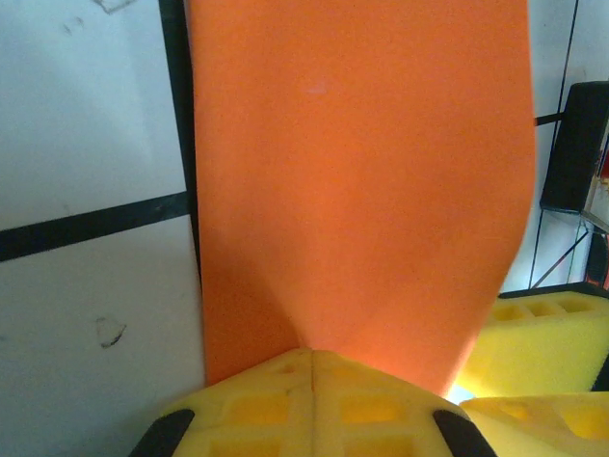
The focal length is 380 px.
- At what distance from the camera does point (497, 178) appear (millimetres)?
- ~148 millimetres
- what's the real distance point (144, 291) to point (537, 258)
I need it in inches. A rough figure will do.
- ~9 inches
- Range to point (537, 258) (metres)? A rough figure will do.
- ~0.22 metres
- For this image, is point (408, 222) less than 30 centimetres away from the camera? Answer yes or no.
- yes
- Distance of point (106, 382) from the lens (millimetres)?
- ~61 millimetres
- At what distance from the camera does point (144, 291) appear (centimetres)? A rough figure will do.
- ~6 centimetres
